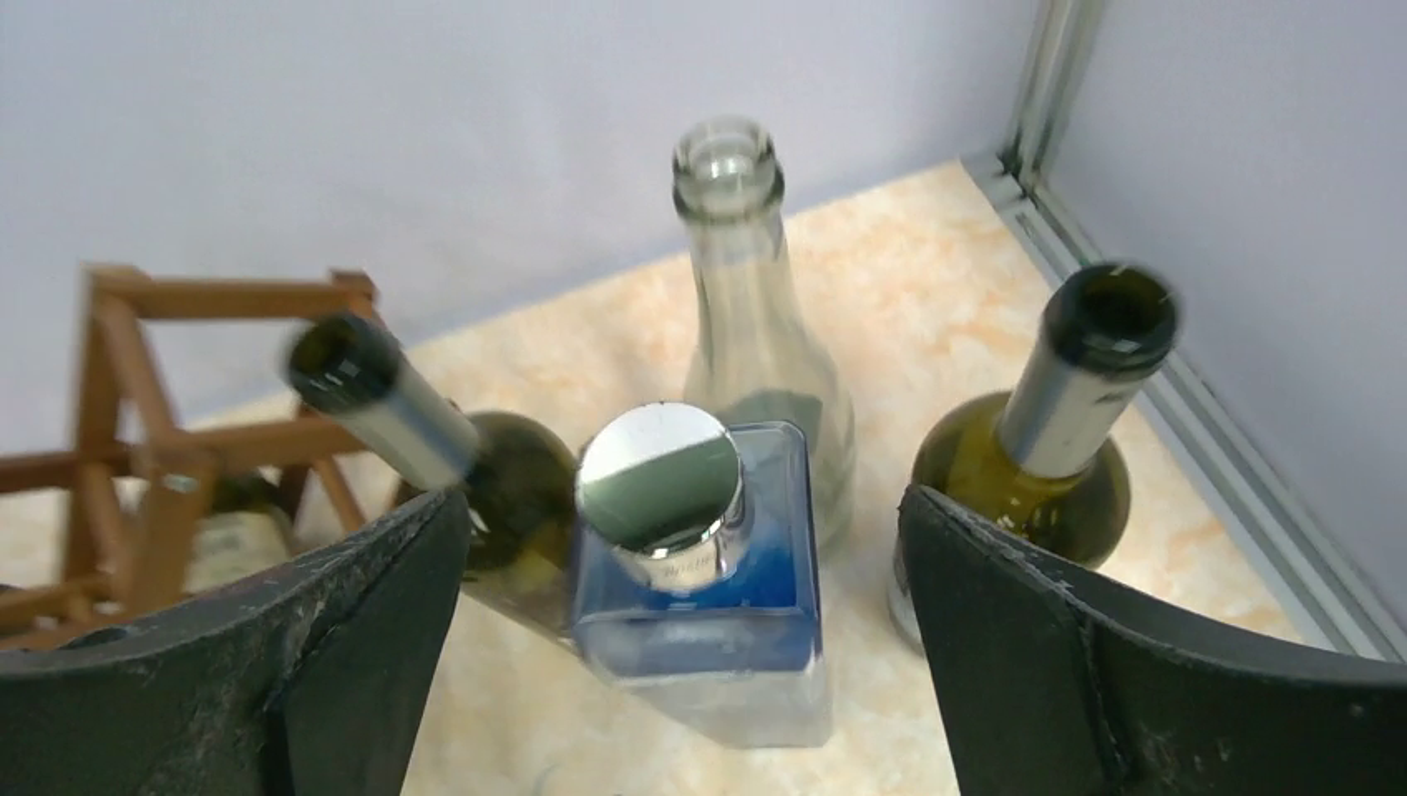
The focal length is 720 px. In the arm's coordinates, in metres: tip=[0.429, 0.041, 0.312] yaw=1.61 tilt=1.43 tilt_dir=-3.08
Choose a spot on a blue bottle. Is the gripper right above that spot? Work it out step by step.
Blue bottle: at (696, 604)
Where the gripper would land: (686, 505)
Error right in the picture: about -0.003 m
Error up in the picture: about -0.012 m
Picture right, in the arm's axes = (cos(yaw), sin(yaw)) = (cos(1.61), sin(1.61)) = (-0.039, 0.999)
Picture up, in the arm's axes = (-sin(yaw), cos(yaw)) = (-0.999, -0.039)
Move = error right * picture right + error up * picture up = -0.003 * (-0.039, 0.999) + (-0.012) * (-0.999, -0.039) = (0.012, -0.003) m
Target = tip + move = (0.429, 0.041) + (0.012, -0.003) = (0.441, 0.038) m
Distance to move = sqrt(0.012^2 + (-0.003)^2) = 0.012 m
Lined up (within 0.02 m)? 0.012 < 0.02, so yes
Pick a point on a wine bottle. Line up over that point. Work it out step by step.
Wine bottle: at (1017, 456)
Where the gripper would land: (686, 505)
Error right in the picture: about 0.090 m
Error up in the picture: about 0.041 m
Picture right, in the arm's axes = (cos(yaw), sin(yaw)) = (cos(1.61), sin(1.61)) = (-0.039, 0.999)
Picture up, in the arm's axes = (-sin(yaw), cos(yaw)) = (-0.999, -0.039)
Move = error right * picture right + error up * picture up = 0.090 * (-0.039, 0.999) + 0.041 * (-0.999, -0.039) = (-0.044, 0.088) m
Target = tip + move = (0.429, 0.041) + (-0.044, 0.088) = (0.385, 0.129) m
Distance to move = sqrt((-0.044)^2 + 0.088^2) = 0.098 m
Lined up before moving (within 0.02 m)? 0.098 >= 0.02, so no
